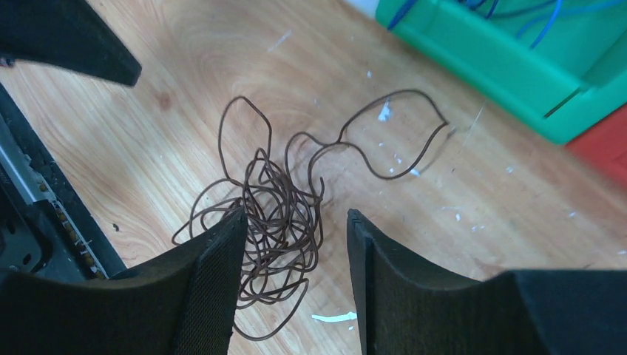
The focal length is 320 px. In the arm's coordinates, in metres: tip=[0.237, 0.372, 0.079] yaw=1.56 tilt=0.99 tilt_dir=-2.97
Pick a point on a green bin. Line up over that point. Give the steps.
Green bin: pixel (503, 63)
Where the gripper would land: (328, 214)
Offset right in the image ≈ 0.097 m
Offset up in the image ≈ 0.074 m
Image right, in the arm's axes = (cos(yaw), sin(yaw)) = (cos(1.56), sin(1.56)) = (0.011, 1.000)
Image up, in the arm's axes = (-sin(yaw), cos(yaw)) = (-1.000, 0.011)
Move = offset right * image right + offset up * image up = 0.097 * (0.011, 1.000) + 0.074 * (-1.000, 0.011) = (-0.073, 0.098) m
Goal = tip + move = (0.237, 0.372) + (-0.073, 0.098) = (0.164, 0.470) m
Length of the move = sqrt((-0.073)^2 + 0.098^2) = 0.122 m
Lined up already (within 0.02 m)? 0.122 >= 0.02, so no
